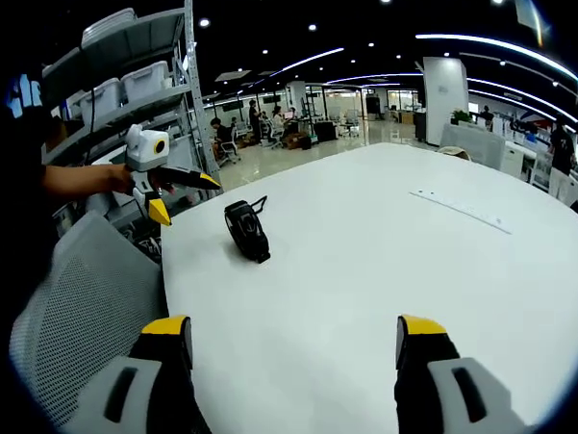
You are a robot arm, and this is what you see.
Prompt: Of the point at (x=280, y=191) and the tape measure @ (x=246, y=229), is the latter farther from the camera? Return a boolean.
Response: False

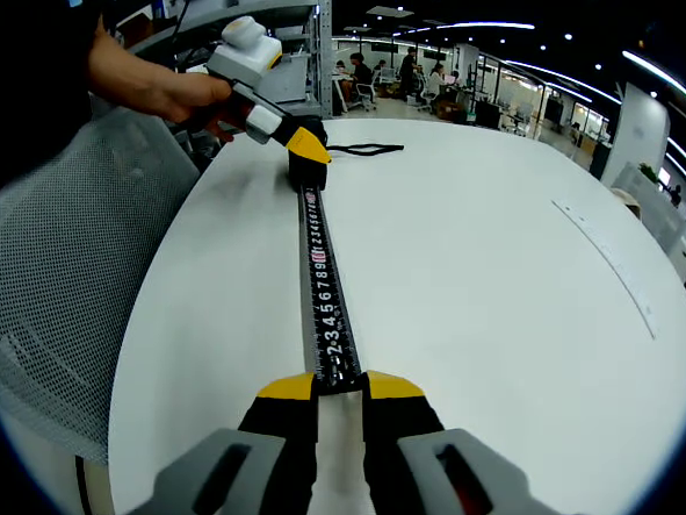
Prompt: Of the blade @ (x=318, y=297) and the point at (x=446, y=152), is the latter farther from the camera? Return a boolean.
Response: True

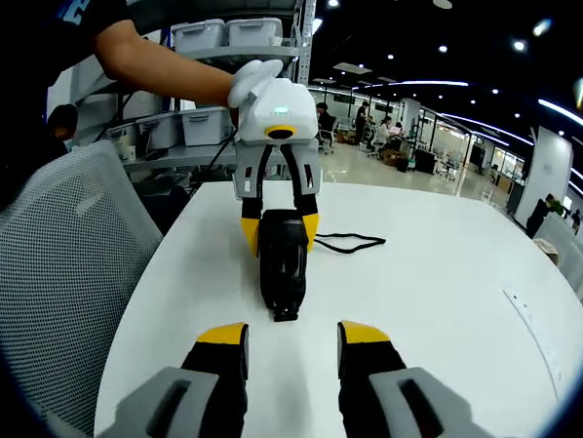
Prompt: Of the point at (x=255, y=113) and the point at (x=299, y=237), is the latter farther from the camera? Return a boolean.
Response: True

